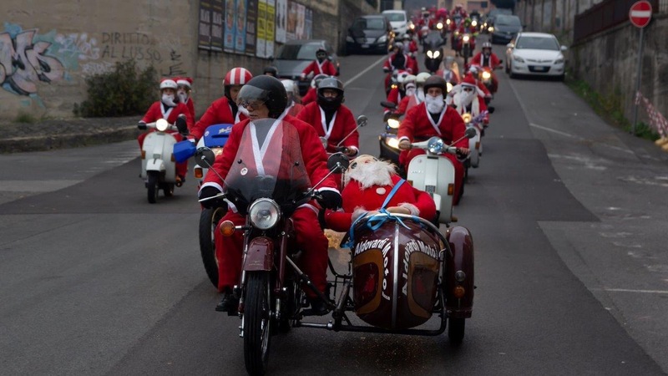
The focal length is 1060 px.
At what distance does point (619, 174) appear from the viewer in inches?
778

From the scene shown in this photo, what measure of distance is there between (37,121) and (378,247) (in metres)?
20.8

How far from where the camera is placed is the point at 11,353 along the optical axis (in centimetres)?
664

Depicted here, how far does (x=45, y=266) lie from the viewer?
980 centimetres

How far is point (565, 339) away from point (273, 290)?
7.68 ft

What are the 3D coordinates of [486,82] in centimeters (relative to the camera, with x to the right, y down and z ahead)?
(386, -267, 2689)

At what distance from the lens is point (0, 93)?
85.8 feet

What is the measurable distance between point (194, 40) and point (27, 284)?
21011mm

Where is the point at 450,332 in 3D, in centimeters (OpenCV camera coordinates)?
(77, 95, 702)

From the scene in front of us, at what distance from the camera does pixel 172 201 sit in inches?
591

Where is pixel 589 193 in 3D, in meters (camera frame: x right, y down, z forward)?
(4.07, 0.09, 16.95)

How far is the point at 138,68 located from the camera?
27656 mm

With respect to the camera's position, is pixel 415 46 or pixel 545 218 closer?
pixel 545 218

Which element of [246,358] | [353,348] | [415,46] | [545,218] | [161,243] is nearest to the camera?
[246,358]

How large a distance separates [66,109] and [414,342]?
20982 mm

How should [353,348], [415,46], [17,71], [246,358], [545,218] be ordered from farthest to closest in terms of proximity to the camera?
[415,46] > [17,71] > [545,218] > [353,348] > [246,358]

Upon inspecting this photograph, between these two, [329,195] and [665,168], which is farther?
[665,168]

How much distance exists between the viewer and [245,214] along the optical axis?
636 cm

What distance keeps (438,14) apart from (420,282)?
66320mm

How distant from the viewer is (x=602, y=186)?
704 inches

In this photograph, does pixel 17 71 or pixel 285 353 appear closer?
pixel 285 353

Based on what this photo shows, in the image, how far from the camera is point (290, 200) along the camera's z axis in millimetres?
6238

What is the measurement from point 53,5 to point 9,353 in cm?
2135
